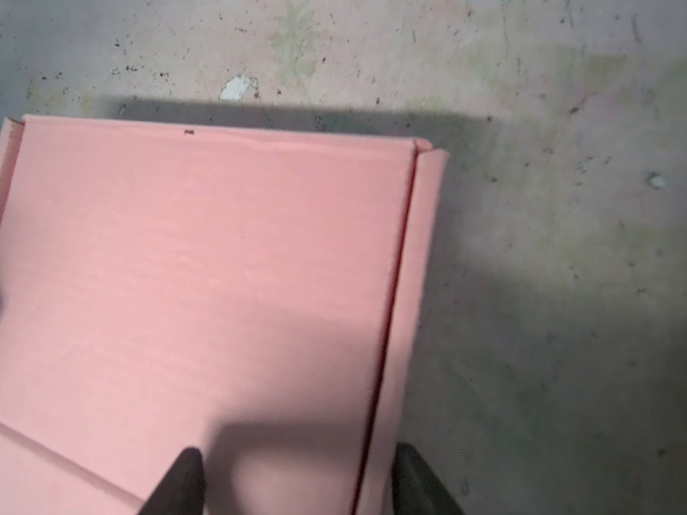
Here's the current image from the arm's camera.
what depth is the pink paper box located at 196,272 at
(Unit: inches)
4.1 inches
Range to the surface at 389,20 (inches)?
5.8 inches
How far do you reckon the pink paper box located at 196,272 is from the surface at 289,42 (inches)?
4.1 inches
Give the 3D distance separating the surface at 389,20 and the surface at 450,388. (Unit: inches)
4.9 inches
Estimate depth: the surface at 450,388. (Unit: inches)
5.0 inches
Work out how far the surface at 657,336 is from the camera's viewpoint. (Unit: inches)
4.7 inches
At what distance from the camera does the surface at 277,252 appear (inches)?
3.9 inches
